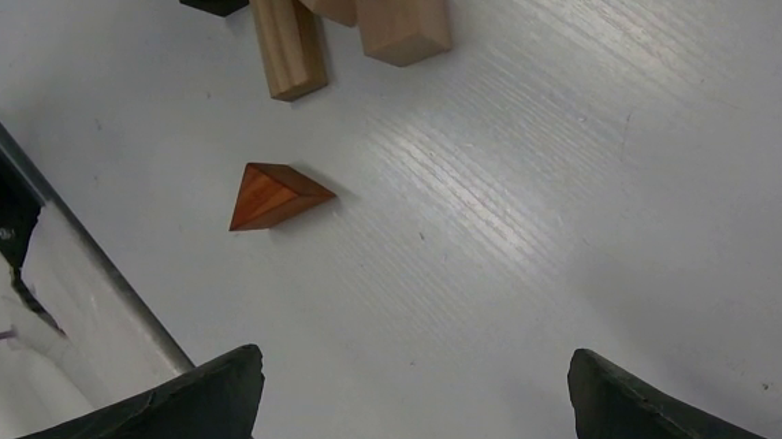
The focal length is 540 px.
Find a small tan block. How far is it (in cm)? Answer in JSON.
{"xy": [402, 4], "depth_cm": 22.5}
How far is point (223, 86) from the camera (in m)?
0.325
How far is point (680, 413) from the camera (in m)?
0.095
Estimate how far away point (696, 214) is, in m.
0.207
